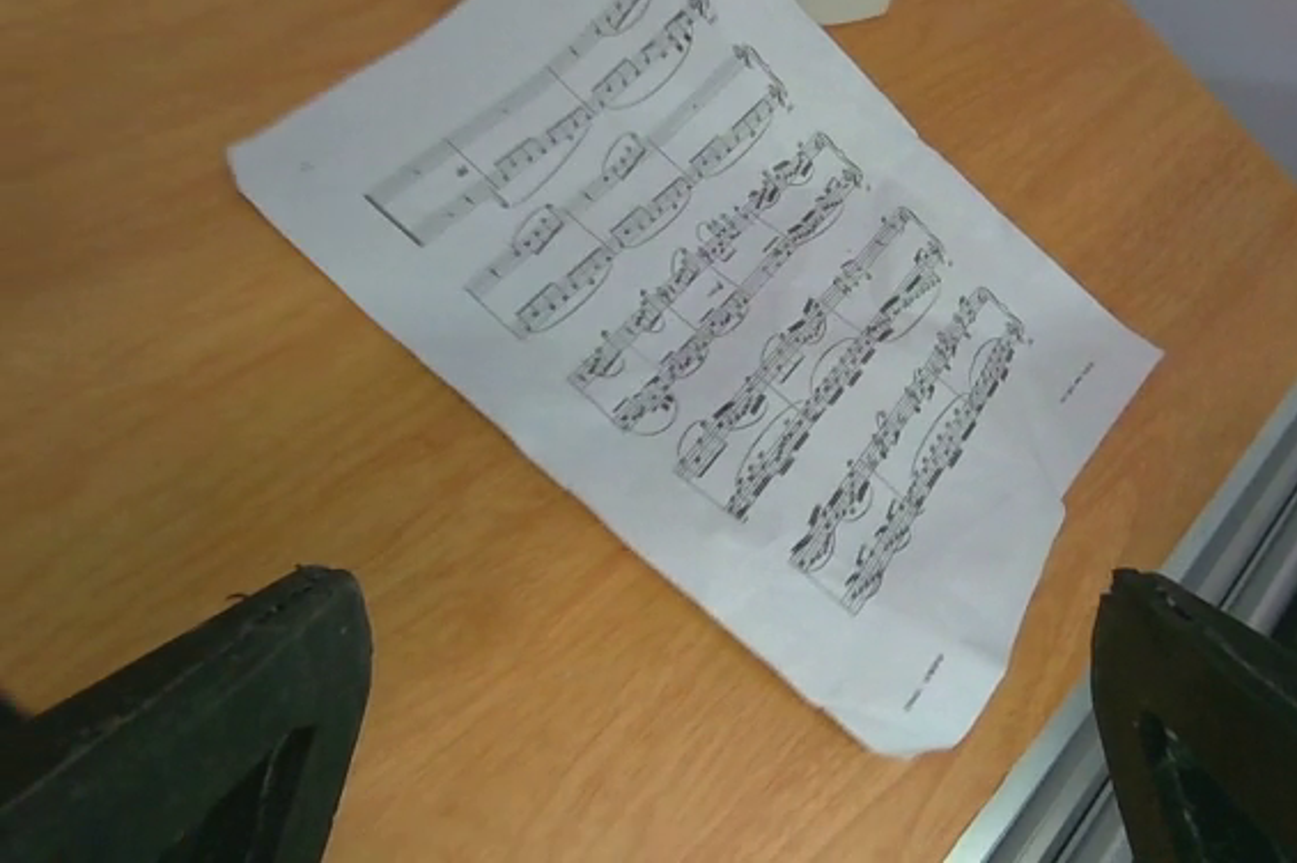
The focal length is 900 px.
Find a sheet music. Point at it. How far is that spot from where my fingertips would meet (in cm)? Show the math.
Where the fingertips would meet: at (731, 623), depth: about 9.5 cm
Sheet music: at (623, 196), depth: about 33.1 cm
Ahead = object depth - fingertip depth = 33.1 - 9.5 = 23.6 cm
Right of the fingertips: about -3.8 cm
Down from the fingertips: about -7.4 cm
Total distance = sqrt(ahead^2 + right^2 + down^2) = sqrt(23.6^2 + (-3.8)^2 + (-7.4)^2) = 25.0 cm
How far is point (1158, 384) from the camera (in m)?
0.384
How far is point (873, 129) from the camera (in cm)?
37.5
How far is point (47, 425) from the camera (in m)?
0.239
